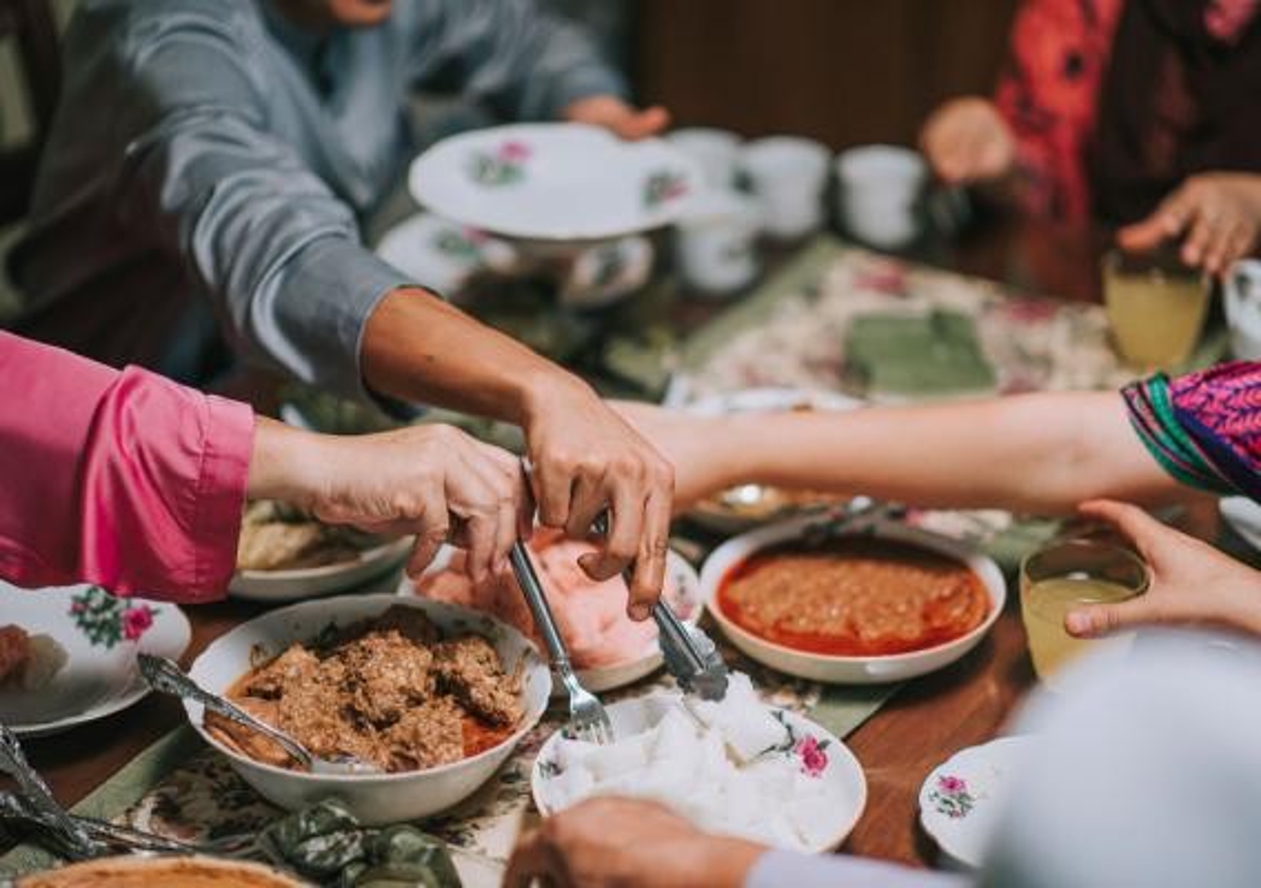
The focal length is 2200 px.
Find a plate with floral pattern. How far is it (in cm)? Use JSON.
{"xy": [553, 183], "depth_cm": 187.6}
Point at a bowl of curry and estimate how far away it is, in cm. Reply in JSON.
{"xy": [376, 702], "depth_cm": 127.2}
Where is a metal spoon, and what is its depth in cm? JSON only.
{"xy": [231, 711], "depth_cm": 125.6}
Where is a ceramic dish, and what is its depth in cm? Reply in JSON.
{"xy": [367, 786], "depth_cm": 121.3}
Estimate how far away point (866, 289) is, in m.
1.95
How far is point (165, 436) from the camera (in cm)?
127.3
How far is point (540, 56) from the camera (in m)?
2.21
